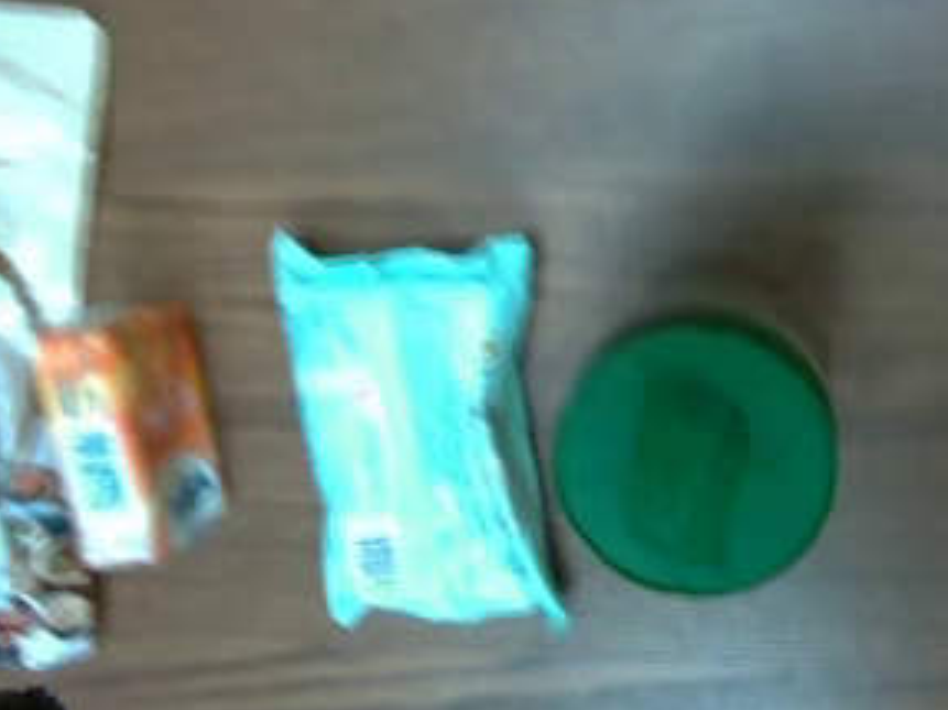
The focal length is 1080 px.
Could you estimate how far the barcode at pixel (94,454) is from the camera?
It's 12.4 in away.

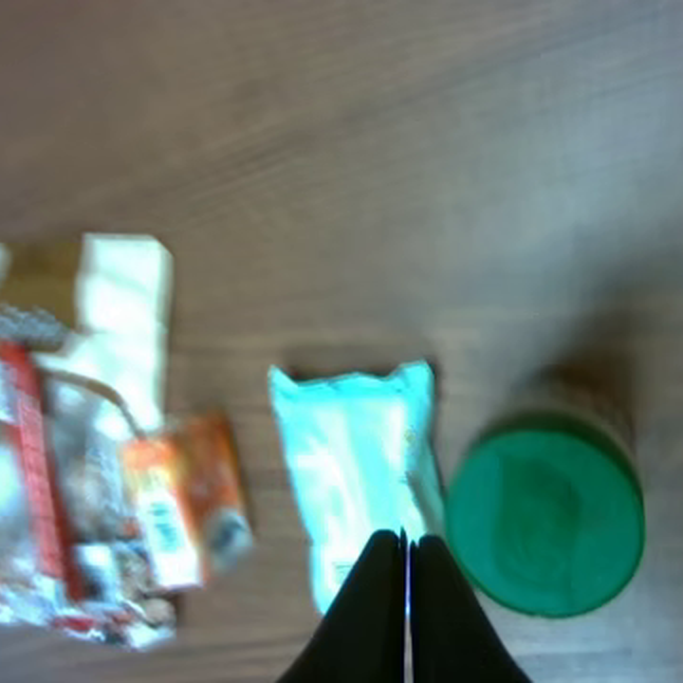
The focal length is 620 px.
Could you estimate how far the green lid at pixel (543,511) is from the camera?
It's 7.7 in away.

